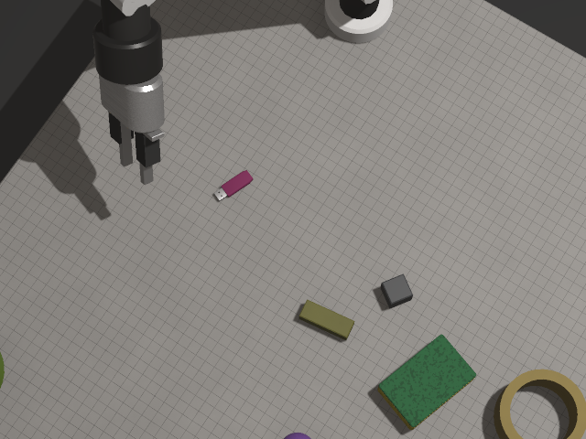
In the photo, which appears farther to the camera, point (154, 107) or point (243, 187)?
point (243, 187)

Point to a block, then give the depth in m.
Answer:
[326, 319], 1.512 m

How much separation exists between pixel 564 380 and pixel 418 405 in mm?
167

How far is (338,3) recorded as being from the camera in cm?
160.9

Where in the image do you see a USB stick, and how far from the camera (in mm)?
(233,185), 1571 mm

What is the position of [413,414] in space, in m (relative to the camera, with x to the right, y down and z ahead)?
(0.137, 0.223, 1.467)

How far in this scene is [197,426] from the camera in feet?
4.914

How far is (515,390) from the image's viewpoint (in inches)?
57.44

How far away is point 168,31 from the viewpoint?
163.8 centimetres

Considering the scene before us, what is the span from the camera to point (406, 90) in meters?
1.613

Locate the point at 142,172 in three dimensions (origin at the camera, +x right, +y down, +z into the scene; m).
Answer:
(-0.168, -0.053, 1.436)

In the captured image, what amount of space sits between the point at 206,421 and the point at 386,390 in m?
0.213

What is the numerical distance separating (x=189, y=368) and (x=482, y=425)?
350mm

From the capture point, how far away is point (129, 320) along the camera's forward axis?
153.4cm

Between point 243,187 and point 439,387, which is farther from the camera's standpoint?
point 243,187

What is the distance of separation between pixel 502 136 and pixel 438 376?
319 mm

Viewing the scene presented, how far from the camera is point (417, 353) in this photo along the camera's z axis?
1488 mm

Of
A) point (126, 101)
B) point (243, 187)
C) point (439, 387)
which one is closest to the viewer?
point (126, 101)

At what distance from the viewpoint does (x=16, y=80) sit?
2.439m
